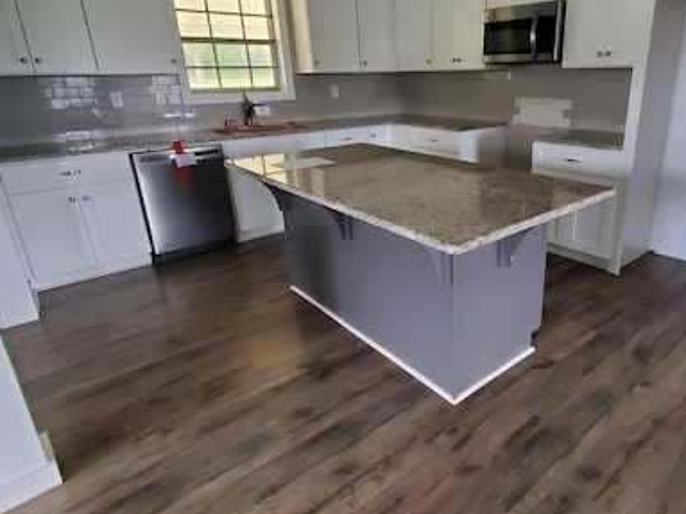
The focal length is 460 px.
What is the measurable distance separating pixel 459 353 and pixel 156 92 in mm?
3393

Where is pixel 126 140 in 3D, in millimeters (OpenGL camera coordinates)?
(-1601, 912, -3807)

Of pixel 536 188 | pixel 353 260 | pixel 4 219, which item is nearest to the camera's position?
pixel 536 188

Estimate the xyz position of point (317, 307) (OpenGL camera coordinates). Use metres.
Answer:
(-0.12, -0.30, -2.92)

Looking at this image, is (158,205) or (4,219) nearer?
(4,219)

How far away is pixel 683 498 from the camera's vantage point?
1421 mm

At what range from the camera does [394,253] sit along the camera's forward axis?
6.77 feet

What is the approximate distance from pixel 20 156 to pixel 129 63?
967 mm

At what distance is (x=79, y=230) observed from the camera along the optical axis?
11.5ft

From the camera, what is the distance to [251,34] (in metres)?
4.35

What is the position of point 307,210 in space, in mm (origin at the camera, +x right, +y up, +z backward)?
(-174, 273, -2658)

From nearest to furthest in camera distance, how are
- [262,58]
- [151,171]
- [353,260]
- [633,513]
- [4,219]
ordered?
[633,513] → [353,260] → [4,219] → [151,171] → [262,58]

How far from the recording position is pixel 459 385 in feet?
6.51

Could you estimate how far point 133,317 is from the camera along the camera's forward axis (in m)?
3.06

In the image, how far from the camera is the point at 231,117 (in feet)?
14.3

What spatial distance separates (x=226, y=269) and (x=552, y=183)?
8.28 ft

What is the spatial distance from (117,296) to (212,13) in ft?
8.36

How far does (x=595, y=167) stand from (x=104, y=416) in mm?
3081

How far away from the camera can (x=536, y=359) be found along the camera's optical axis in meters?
2.18

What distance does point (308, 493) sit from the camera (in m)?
1.71

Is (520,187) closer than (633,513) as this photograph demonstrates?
No

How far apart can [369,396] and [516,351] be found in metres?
0.75

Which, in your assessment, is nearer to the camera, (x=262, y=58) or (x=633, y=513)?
(x=633, y=513)
